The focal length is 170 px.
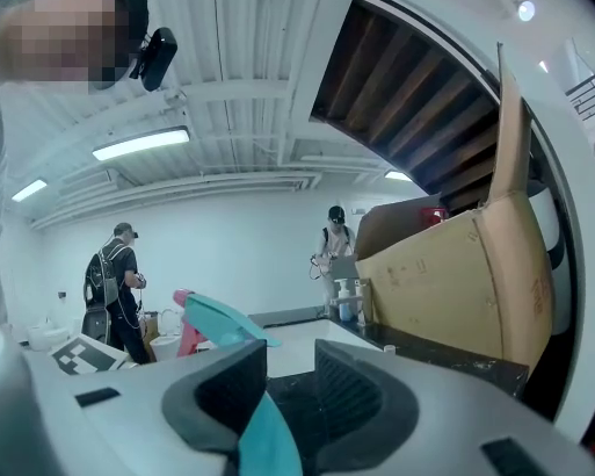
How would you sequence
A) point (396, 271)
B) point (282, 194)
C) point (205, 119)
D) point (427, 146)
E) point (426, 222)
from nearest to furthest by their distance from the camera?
point (396, 271) → point (426, 222) → point (427, 146) → point (205, 119) → point (282, 194)

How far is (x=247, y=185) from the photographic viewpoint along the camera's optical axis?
2741mm

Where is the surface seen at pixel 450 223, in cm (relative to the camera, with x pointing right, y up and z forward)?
(28.6, 3.4, 27.3)

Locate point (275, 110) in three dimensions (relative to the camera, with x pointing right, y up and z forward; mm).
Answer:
(-238, 1474, 1815)

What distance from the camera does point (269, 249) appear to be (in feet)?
8.96

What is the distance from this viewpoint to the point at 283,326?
708 mm

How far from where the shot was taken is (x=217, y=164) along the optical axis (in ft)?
8.34

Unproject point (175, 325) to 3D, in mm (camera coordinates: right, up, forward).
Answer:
(-1670, -1171, 1910)

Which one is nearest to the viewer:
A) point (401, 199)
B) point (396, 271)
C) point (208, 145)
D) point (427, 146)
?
point (396, 271)

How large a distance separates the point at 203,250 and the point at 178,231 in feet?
1.82

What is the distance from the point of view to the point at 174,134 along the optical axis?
4.612 feet

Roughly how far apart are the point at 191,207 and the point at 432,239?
3.12 m

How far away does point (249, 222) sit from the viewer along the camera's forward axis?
276.5 centimetres

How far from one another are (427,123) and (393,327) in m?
1.79

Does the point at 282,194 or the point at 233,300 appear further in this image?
the point at 282,194

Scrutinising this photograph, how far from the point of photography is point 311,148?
2430 mm

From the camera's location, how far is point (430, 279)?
334 mm

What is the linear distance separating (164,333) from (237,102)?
9.988 ft

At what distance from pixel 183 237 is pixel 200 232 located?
28.3 cm

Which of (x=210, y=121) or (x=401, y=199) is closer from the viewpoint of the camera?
(x=210, y=121)

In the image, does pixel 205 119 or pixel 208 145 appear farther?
pixel 208 145

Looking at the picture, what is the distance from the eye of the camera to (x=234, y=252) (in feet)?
8.59

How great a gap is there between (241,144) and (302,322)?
242.2cm
